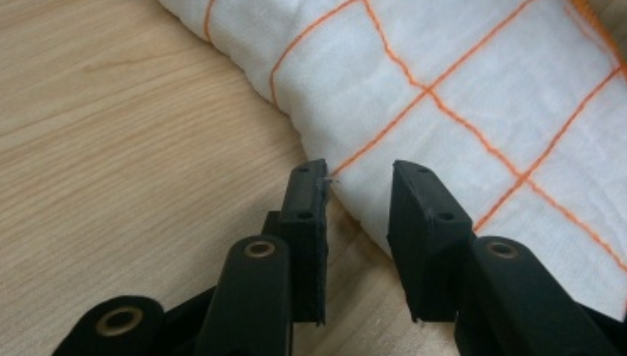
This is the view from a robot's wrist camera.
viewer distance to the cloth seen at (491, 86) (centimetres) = 15
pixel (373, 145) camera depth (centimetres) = 11
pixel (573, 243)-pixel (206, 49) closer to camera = pixel (573, 243)
